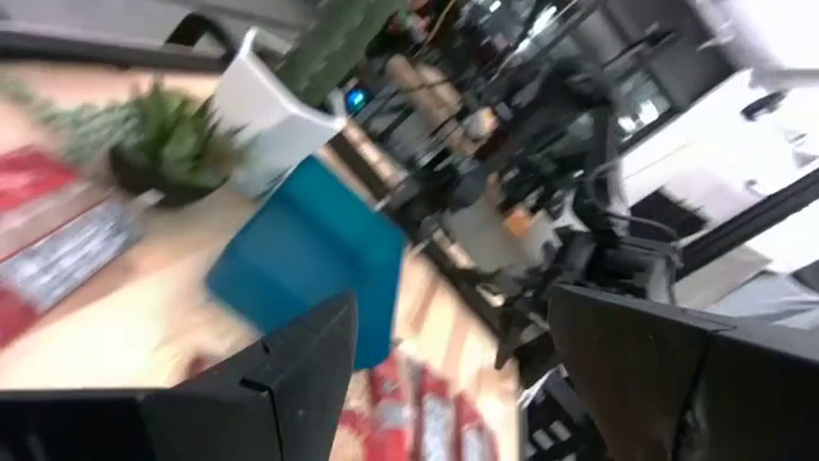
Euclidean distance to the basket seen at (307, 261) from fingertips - 42.4 centimeters
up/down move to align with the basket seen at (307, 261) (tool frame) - down by 15.0 centimeters
